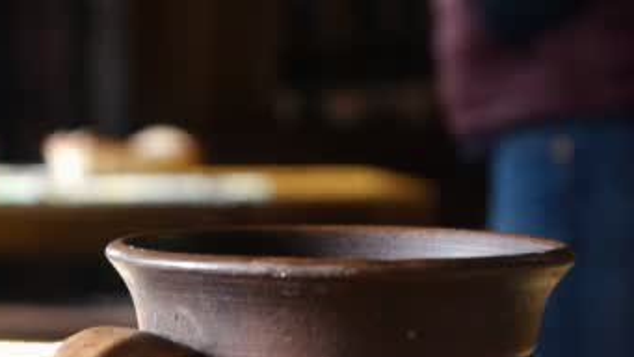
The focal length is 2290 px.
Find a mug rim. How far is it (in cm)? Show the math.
Location: (339, 264)
Edge pixels: (105, 250), (569, 253)
Apparent size = sqrt((569 - 105)**2 + (253 - 250)**2) = 464 px
Physical size ~ 9.5 cm
Depth = focal length * physical size / apparent size = 2290 * 9.5 / 464 = 46.9 cm
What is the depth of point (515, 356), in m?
0.49
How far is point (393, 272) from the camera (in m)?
0.46
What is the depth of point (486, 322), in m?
0.47
